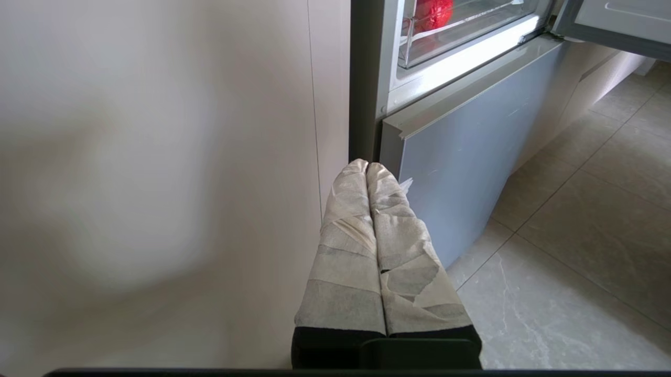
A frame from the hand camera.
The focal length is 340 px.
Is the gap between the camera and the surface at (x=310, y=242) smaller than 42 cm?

No

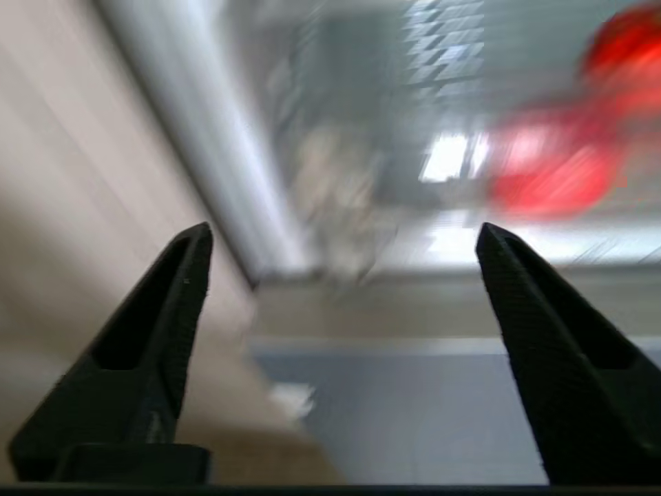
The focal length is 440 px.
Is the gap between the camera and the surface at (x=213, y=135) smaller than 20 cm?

No

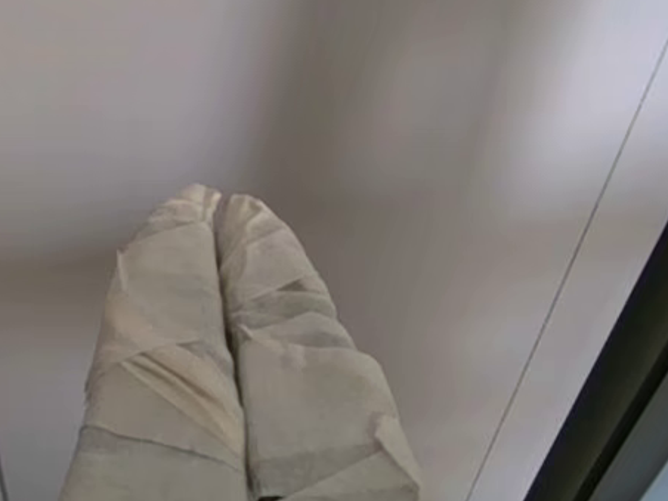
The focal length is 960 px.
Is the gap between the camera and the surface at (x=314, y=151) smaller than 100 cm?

Yes

